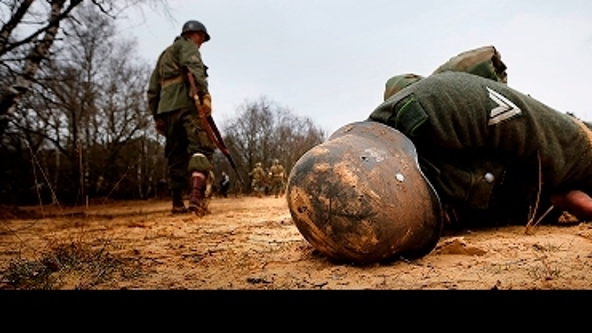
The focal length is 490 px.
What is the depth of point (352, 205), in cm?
180.4
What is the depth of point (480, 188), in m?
2.30
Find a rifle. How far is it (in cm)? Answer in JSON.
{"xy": [210, 125], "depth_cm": 434.3}
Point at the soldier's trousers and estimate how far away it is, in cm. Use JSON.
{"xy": [186, 148], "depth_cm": 450.7}
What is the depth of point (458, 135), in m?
2.22
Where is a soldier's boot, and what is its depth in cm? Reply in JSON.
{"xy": [197, 192], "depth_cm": 418.9}
